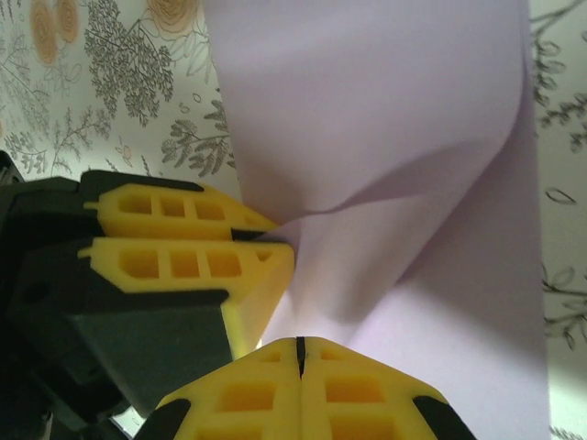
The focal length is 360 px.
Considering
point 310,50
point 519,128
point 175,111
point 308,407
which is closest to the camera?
point 308,407

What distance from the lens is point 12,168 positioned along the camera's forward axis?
125 mm

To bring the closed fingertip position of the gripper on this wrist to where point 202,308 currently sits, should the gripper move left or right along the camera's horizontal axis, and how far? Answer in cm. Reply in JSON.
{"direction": "left", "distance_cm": 2.5}

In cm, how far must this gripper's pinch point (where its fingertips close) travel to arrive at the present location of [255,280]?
2.5

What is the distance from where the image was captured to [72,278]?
8.5 centimetres

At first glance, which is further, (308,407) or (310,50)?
(310,50)

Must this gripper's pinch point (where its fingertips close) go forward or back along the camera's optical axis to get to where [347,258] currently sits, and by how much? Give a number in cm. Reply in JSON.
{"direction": "forward", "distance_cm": 2.3}

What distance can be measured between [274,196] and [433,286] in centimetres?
6.3

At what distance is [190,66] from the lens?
5.78 inches

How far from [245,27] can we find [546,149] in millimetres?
100

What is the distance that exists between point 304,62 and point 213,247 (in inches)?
2.52

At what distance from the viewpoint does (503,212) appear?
8.6cm

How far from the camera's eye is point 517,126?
0.264 feet

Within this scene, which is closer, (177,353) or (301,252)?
(177,353)

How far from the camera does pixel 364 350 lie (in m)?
0.123

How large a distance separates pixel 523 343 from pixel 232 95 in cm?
12.2

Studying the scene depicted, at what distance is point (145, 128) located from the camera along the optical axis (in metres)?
0.179

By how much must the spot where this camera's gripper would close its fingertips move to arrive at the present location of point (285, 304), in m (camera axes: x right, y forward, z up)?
(-0.005, 0.049, 0.002)

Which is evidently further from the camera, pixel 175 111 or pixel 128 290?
pixel 175 111

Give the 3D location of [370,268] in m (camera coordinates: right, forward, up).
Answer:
(0.023, 0.113, -0.015)

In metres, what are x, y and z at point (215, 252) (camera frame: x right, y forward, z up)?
(-0.024, 0.109, -0.010)

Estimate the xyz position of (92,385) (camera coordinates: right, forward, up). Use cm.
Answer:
(-6.3, 10.9, -5.1)

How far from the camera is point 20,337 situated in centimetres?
8.5

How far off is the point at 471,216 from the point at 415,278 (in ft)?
0.081

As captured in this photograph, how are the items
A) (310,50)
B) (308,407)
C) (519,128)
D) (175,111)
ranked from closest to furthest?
(308,407) < (519,128) < (310,50) < (175,111)

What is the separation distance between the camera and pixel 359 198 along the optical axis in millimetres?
111

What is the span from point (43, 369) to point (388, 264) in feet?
0.324
